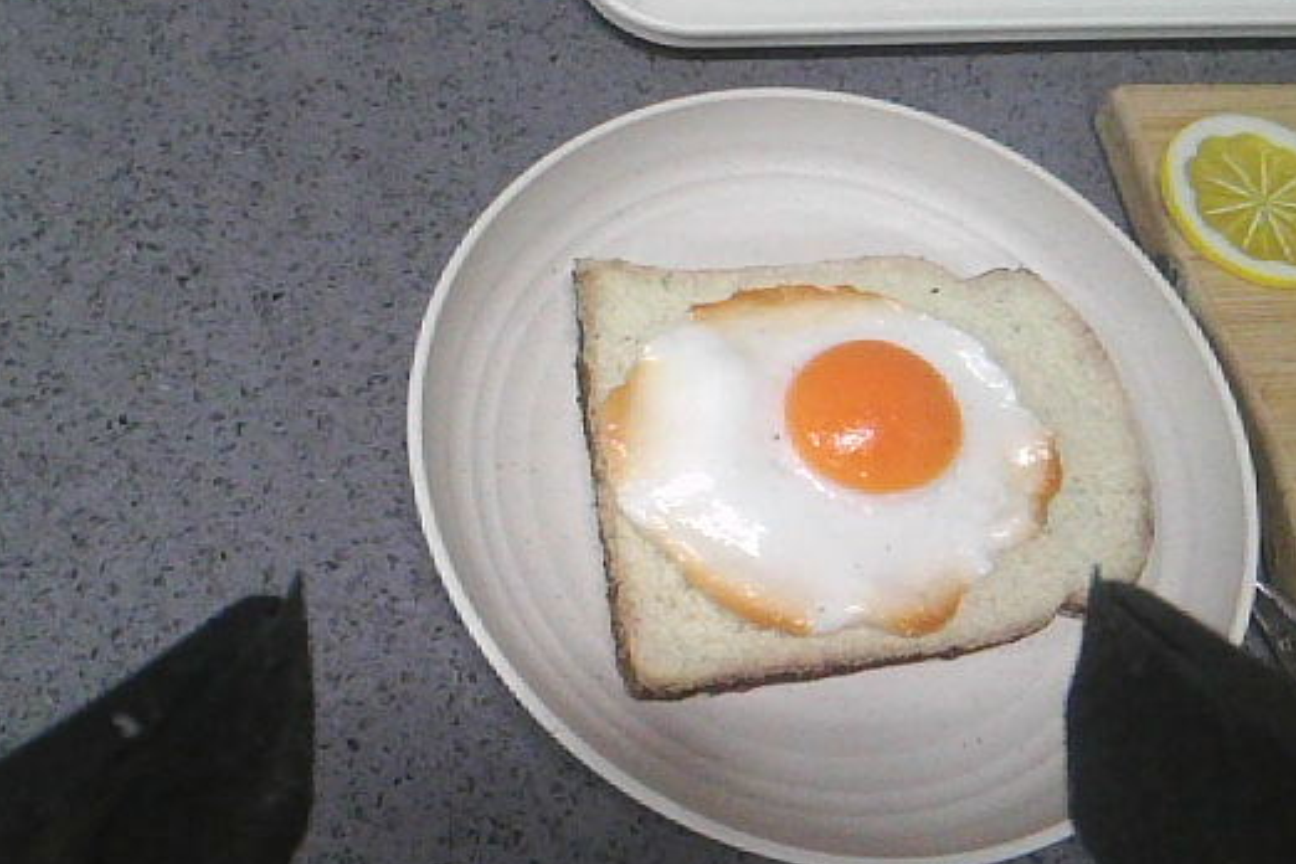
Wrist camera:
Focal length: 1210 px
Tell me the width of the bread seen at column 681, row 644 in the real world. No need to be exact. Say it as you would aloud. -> thirteen centimetres
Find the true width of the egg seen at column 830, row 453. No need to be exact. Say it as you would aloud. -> nine centimetres
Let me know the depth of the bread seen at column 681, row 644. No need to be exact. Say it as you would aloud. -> twenty-six centimetres
